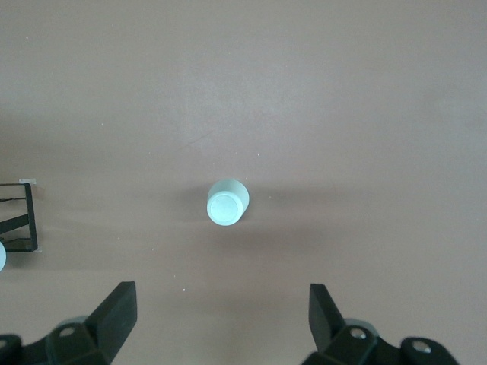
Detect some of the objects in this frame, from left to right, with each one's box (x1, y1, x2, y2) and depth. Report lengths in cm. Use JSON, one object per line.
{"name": "black metal rack", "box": [0, 182, 38, 252], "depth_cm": 55.5}
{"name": "light blue cup", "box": [207, 179, 250, 226], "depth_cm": 46.0}

